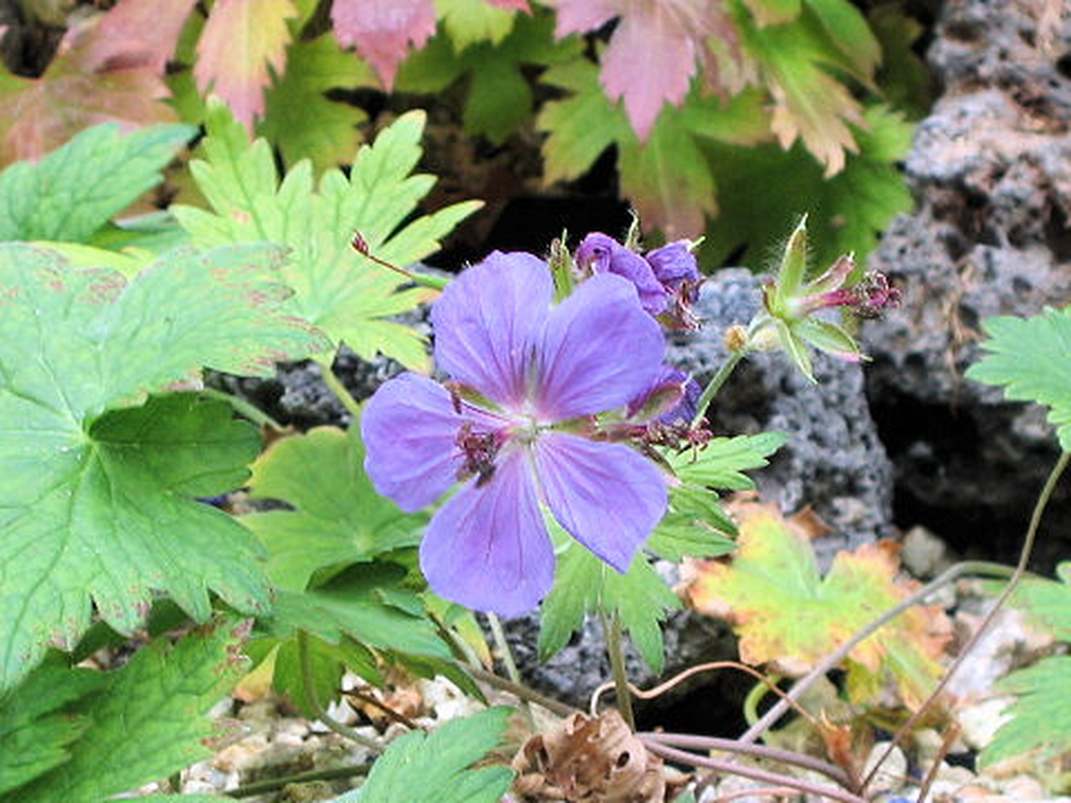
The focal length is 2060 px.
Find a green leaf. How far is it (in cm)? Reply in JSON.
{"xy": [329, 228], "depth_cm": 33.3}
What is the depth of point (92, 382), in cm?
27.3
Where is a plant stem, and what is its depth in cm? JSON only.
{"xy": [864, 636], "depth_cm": 32.6}
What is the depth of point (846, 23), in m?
0.45
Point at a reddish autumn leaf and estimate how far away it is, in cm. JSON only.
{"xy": [819, 607], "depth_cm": 34.1}
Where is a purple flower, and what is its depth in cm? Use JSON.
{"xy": [518, 431], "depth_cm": 25.0}
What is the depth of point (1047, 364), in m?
0.33
